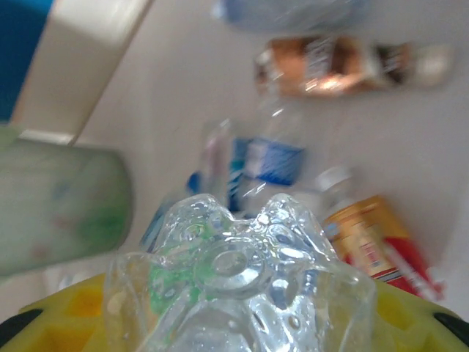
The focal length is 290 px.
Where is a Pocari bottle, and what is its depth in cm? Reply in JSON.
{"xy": [275, 152], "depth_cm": 28.7}
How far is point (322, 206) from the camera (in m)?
0.279
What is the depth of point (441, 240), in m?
0.245
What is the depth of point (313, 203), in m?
0.277
